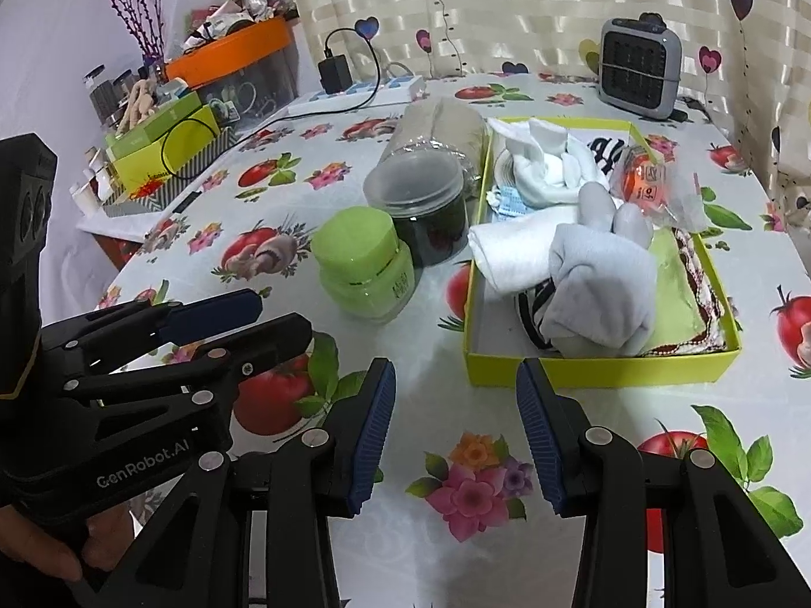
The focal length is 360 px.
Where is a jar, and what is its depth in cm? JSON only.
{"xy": [365, 267], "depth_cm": 19.6}
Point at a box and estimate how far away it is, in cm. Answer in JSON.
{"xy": [485, 369], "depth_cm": 17.7}
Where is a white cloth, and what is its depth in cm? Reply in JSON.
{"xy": [602, 309], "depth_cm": 15.4}
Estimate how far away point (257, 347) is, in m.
0.123
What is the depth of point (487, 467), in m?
0.161
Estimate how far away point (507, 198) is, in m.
0.251
